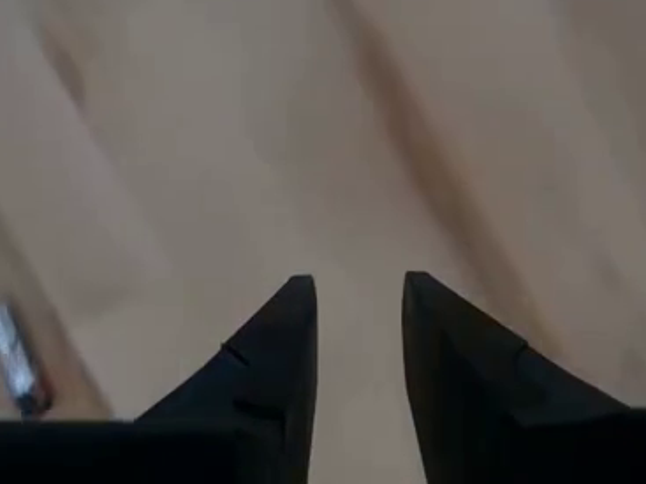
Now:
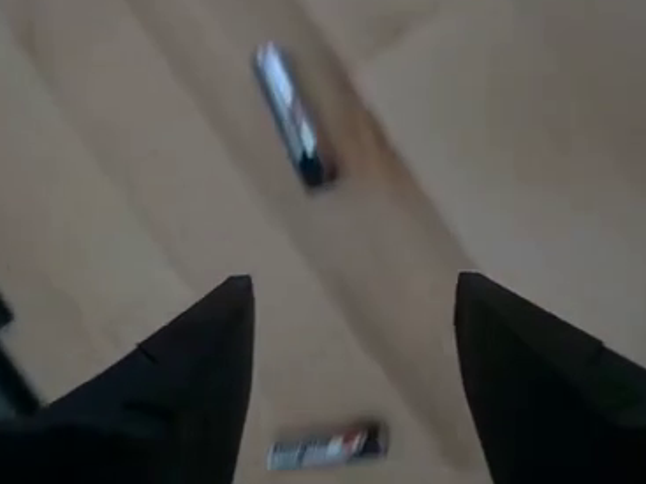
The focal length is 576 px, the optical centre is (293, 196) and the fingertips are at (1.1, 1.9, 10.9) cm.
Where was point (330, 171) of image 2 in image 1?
[43, 405]
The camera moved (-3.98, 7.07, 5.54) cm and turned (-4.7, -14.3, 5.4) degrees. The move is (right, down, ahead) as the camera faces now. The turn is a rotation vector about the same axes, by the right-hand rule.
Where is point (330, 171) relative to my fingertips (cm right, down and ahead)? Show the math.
Match in image 1: (43, 405)
Lens distortion: small
With the camera's turn undone = (43, 405) rotated by (4.7, 14.3, -5.4) degrees = (220, 355)
Disparity in y = 355 − 171 = 184 px
Pixels from centre = 355 − 196 = 159 px
Depth = (focal length × move down − pixels from centre × move ahead) / disparity = (576 × 7.07 − 159 × 5.54) / 184 = (4072.32 − 880.86) / 184 = 3191.46 / 184 = 17.3 cm
Right of the camera = (x − centre x) × depth / focal length = (330 − 293) × 17.3 / 576 = 1.1 cm
Down from the camera = (y − centre y) × depth / focal length = (171 − 196) × 17.3 / 576 = -0.8 cm
Offset = (right, down, depth) − fingertips = (1.1, -0.8, 17.3) − (1.1, 1.9, 10.9) = (0.0, -2.7, 6.4) cm
Between the fingers? no
